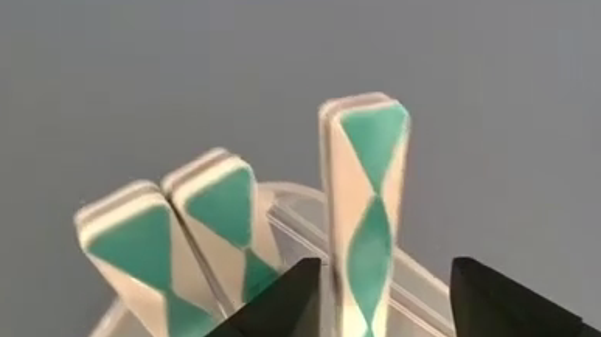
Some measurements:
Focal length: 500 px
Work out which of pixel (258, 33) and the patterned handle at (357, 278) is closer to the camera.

patterned handle at (357, 278)

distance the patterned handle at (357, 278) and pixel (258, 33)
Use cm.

11.3

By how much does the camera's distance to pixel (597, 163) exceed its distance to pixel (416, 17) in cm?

3.4

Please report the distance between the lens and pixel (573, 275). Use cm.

23.2

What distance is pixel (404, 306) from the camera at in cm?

20.3

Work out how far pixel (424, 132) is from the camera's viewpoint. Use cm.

20.2

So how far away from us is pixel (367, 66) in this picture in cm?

19.3

